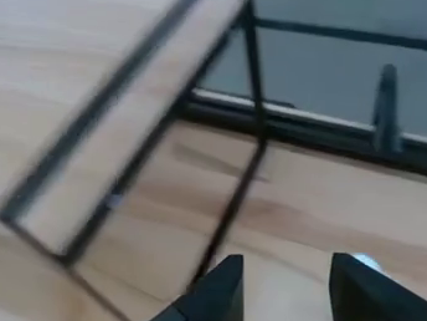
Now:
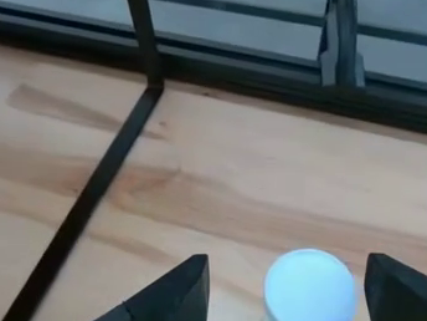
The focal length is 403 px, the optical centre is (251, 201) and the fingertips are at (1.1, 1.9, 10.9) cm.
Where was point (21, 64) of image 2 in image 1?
[175, 129]
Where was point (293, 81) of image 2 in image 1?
[355, 145]
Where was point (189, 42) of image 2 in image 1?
[287, 118]
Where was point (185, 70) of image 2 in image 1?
[282, 134]
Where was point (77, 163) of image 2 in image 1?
[216, 197]
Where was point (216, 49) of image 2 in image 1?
[305, 122]
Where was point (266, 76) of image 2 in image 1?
[336, 140]
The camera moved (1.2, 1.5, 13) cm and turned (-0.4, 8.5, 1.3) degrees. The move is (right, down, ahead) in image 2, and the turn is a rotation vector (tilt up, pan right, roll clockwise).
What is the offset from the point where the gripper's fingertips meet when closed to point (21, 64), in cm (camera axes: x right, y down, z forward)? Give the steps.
Match in image 1: (175, 129)
Lens distortion: small
Corrected for the turn = (175, 129) rotated by (0.4, -8.5, -1.3) degrees = (109, 126)
Shift in x = 109 - 21 = 88 px
Pixels from centre = 109 - 251 = -142 px
Depth = (focal length * move right - pixels from centre * move ahead) / shift = (403 * 1.2 - (-142) * 13) / 88 = (483.6 - (-1846)) / 88 = 2329.6 / 88 = 26.5 cm
Right of the camera: about -15.3 cm
Down from the camera: about -9.1 cm
From the fingertips = (right, down, depth) - fingertips = (-15.3, -9.1, 26.5) - (1.1, 1.9, 10.9) = (-16.4, -11.0, 15.6) cm
Between the fingers? no
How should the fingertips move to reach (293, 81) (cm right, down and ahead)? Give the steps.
Match in image 1: (355, 145)
Lens distortion: small
Corrected for the turn = (355, 145) rotated by (0.4, -8.5, -1.3) degrees = (292, 142)
Shift in y = 142 - 81 = 61 px
Pixels from centre = 142 - 201 = -59 px
Depth = (focal length * move down - pixels from centre * move ahead) / shift = (403 * 1.5 - (-59) * 13) / 61 = (604.5 - (-767)) / 61 = 1371.5 / 61 = 22.5 cm
Right of the camera = (x - centre x) * depth / focal length = (293 - 251) * 22.5 / 403 = 2.3 cm
Down from the camera = (y - centre y) * depth / focal length = (81 - 201) * 22.5 / 403 = -6.7 cm
From the fingertips = (right, down, depth) - fingertips = (2.3, -6.7, 22.5) - (1.1, 1.9, 10.9) = (1.2, -8.6, 11.6) cm
Between the fingers? no
